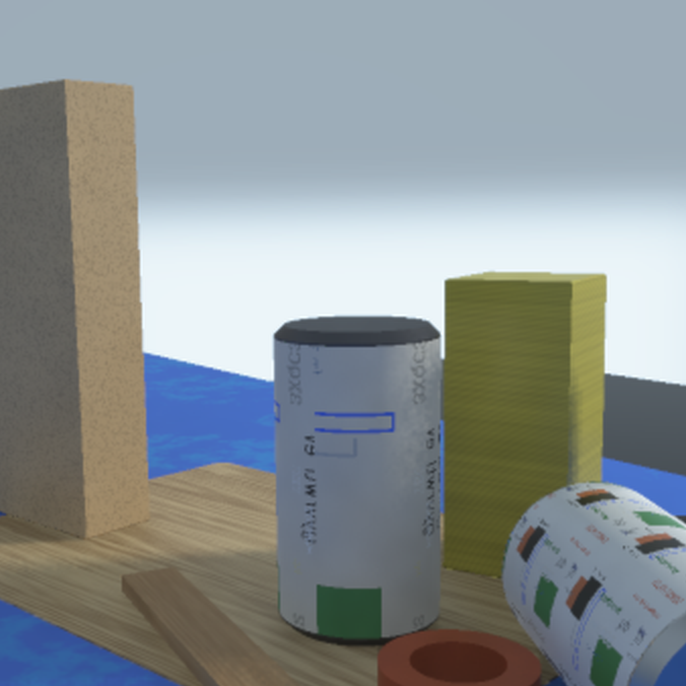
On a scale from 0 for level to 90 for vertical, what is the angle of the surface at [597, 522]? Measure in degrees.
approximately 23°
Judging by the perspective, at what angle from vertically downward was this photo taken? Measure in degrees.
approximately 82°
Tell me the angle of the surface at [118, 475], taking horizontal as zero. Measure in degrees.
approximately 90°
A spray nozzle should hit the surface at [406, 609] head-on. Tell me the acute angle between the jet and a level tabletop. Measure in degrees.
approximately 0°
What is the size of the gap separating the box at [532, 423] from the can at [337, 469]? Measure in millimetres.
approximately 39 mm
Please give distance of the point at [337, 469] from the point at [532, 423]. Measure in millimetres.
approximately 110 mm
